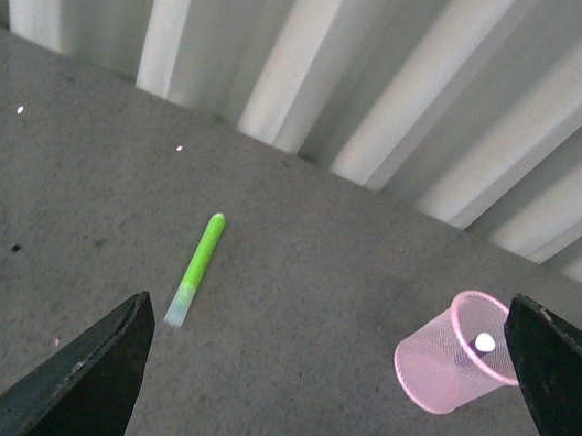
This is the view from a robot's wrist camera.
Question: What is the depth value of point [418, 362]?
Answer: 41 cm

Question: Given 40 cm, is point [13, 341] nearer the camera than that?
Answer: yes

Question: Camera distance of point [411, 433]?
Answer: 39 cm

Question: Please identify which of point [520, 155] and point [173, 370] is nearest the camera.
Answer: point [173, 370]

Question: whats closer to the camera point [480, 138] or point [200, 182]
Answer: point [200, 182]

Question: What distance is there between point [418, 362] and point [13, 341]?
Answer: 34 cm

